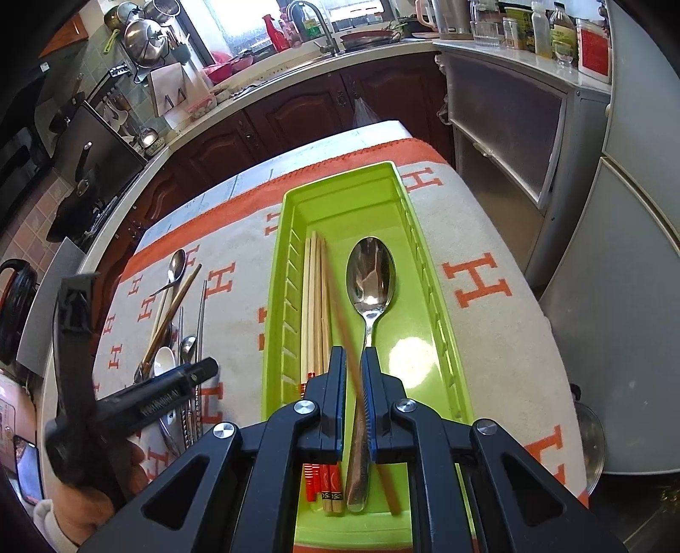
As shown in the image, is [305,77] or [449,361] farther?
[305,77]

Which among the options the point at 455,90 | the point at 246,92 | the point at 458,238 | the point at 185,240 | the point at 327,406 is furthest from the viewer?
the point at 246,92

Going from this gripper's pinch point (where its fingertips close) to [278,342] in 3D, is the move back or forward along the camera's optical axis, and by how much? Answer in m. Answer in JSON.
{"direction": "forward", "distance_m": 0.048}

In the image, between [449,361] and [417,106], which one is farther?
[417,106]

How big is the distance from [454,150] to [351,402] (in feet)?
3.714

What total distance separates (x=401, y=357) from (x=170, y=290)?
33.8cm

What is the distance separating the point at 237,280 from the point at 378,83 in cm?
87.0

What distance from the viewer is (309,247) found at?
263mm

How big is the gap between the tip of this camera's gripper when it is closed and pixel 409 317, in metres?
0.081

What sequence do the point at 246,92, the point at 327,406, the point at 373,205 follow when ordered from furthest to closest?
the point at 246,92, the point at 373,205, the point at 327,406

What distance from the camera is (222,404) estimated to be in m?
0.201

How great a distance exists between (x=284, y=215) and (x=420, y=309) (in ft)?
0.500

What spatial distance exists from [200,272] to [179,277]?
0.044 meters

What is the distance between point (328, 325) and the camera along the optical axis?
209 millimetres

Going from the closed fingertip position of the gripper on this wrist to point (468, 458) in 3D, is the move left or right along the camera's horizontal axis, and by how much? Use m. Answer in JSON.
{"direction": "right", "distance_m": 0.035}

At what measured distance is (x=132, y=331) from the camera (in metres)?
0.309

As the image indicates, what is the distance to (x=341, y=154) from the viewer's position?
0.374 metres

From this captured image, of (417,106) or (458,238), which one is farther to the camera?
(417,106)

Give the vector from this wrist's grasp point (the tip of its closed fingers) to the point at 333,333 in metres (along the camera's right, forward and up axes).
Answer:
(-0.014, 0.077, 0.004)

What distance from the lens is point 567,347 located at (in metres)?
0.507

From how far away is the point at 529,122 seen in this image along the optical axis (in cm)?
38.8

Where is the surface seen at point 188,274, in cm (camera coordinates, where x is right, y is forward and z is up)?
(-23.1, 32.3, 2.6)

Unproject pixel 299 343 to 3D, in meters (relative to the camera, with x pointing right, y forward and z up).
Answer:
(-0.041, 0.204, -0.041)

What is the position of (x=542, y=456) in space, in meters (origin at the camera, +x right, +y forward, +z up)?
(0.127, 0.111, -0.108)

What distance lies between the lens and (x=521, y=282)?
185 mm

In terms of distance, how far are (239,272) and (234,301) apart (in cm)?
4.0

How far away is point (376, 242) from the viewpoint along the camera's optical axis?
0.678 feet
